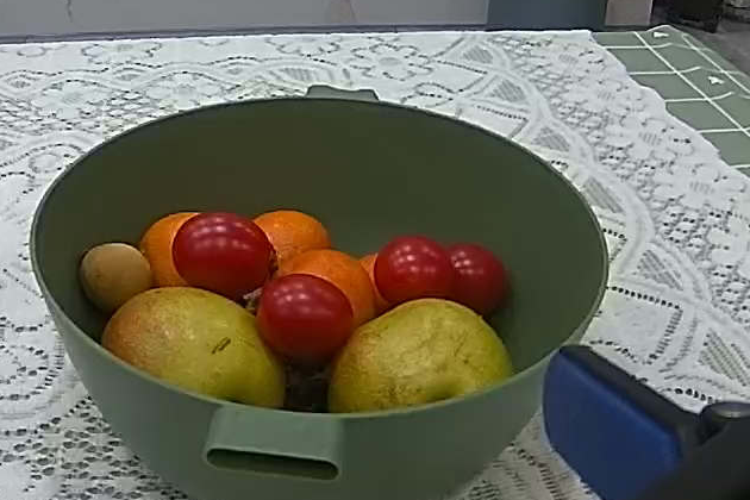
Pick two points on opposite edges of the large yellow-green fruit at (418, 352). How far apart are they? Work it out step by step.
Physical size ~ 5.5 cm
Endpoints: (330, 372), (496, 335)
Apparent size = sqrt((496 - 330)**2 + (372 - 335)**2) = 170 px
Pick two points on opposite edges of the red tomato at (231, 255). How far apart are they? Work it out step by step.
Physical size ~ 3.6 cm
Endpoints: (174, 237), (271, 268)
Apparent size = sqrt((271 - 174)**2 + (268 - 237)**2) = 102 px
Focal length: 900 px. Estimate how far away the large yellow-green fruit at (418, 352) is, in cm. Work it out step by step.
Depth = focal length * physical size / apparent size = 900 * 5.5 / 170 = 29.1 cm
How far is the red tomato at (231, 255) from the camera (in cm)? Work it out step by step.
Depth = focal length * physical size / apparent size = 900 * 3.6 / 102 = 31.8 cm
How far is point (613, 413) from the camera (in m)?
0.099
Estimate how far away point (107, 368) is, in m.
0.237
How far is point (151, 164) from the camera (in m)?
0.363
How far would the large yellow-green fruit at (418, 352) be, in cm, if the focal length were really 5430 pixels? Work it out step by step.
Depth = focal length * physical size / apparent size = 5430 * 5.5 / 170 = 175.7 cm
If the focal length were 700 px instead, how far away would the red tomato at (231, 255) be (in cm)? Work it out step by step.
Depth = focal length * physical size / apparent size = 700 * 3.6 / 102 = 24.7 cm
